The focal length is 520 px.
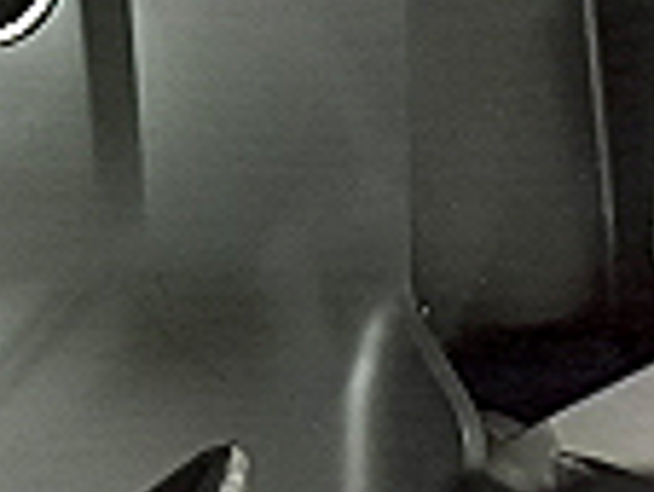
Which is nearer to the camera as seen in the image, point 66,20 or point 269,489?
point 66,20

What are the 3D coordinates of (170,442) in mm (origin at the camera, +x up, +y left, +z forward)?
(-80, 63, 203)

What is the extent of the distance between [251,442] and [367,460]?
5.8 cm

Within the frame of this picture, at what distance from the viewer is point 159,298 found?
19.9 centimetres

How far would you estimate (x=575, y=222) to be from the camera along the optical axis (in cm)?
35.0

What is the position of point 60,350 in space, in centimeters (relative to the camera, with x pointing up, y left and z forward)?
(-3.8, 9.8, 18.3)

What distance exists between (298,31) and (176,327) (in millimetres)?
138

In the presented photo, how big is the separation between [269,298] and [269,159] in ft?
0.196

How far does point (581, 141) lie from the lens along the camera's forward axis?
352mm

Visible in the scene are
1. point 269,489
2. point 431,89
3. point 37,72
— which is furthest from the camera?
point 431,89

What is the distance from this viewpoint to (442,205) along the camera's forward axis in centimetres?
30.1

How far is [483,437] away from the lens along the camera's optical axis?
218 millimetres

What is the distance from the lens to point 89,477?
18.8cm

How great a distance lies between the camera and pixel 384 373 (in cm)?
24.0

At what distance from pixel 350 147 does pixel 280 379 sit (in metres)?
0.109

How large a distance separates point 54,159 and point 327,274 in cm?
11.9

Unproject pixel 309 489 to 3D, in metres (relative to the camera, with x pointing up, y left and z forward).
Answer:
(-0.114, 0.008, 0.237)

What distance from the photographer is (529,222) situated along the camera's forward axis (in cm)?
33.2

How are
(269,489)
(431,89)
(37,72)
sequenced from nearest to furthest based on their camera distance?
1. (37,72)
2. (269,489)
3. (431,89)

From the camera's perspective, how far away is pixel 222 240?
0.212m

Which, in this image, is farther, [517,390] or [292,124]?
[517,390]

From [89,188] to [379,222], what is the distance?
0.127m

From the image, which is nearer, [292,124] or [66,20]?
[66,20]
